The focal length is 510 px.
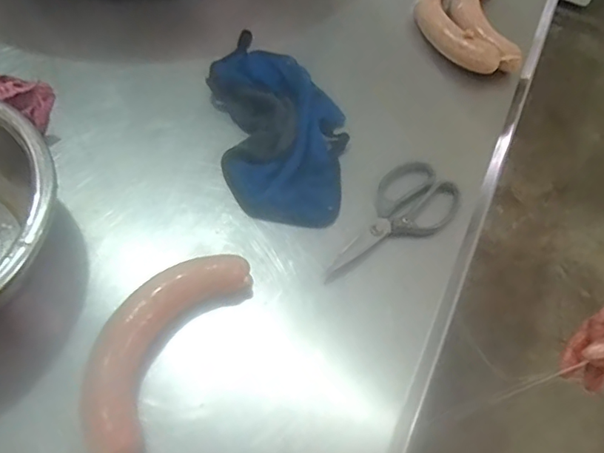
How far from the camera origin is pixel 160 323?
1.605 feet

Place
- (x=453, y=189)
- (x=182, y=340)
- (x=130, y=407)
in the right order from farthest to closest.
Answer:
(x=453, y=189), (x=182, y=340), (x=130, y=407)

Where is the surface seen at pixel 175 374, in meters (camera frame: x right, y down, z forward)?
(-0.119, 0.139, 0.485)

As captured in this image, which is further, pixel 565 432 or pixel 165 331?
pixel 565 432

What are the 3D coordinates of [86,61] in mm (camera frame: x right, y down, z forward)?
(-341, -260, 812)

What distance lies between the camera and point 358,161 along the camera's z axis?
64.1cm

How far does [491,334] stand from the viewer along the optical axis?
139.2cm

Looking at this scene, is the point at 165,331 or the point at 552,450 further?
the point at 552,450

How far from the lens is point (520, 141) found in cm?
177.1

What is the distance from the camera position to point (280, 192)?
1.985 ft

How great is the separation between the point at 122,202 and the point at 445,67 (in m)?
0.521

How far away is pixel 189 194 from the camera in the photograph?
0.612m

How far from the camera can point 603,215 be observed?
167.0 centimetres

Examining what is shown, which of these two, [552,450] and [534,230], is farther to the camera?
[534,230]

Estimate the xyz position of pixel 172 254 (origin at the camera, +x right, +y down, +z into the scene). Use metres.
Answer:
(-0.143, 0.032, 0.568)

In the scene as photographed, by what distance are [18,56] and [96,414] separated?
1.888 ft

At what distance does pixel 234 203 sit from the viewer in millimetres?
603

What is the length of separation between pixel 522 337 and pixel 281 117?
108.0cm

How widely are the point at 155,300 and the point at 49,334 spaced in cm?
20.2

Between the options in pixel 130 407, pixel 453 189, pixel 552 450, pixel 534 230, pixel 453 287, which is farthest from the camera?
pixel 534 230

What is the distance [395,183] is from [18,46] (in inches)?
23.33

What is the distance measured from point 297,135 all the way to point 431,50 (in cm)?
31.4

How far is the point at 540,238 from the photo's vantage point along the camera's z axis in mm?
1619
